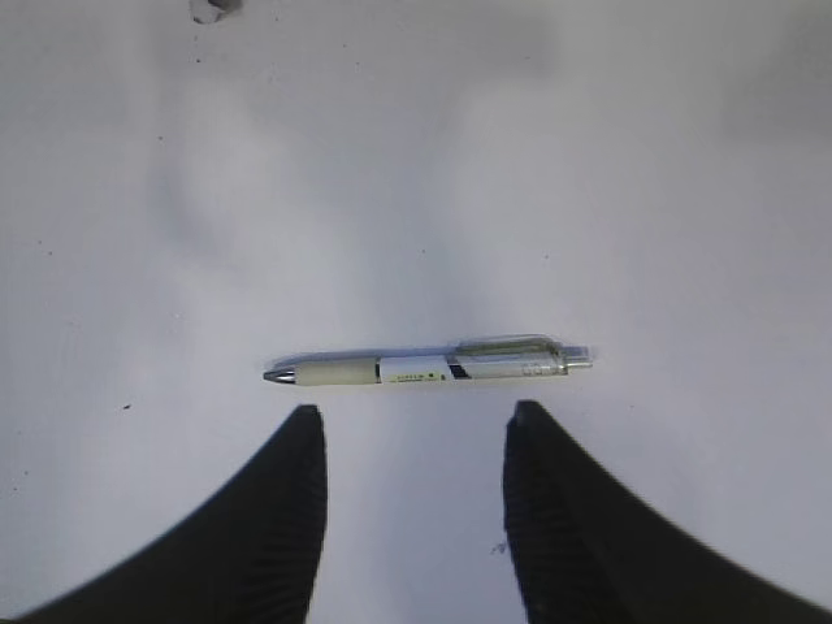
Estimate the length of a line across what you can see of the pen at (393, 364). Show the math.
Physical size: about 14.7 cm
Edges: (269, 371), (590, 354)
Apparent size = sqrt((590 - 269)^2 + (371 - 354)^2) = 321 px
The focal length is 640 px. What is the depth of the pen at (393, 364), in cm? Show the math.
Distance = focal length * physical size / apparent size = 640 * 14.7 / 321 = 29.3 cm
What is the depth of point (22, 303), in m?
0.310
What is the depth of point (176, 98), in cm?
28.4
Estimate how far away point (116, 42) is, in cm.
28.2
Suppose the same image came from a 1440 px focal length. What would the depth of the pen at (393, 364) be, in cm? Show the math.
Distance = focal length * physical size / apparent size = 1440 * 14.7 / 321 = 65.9 cm
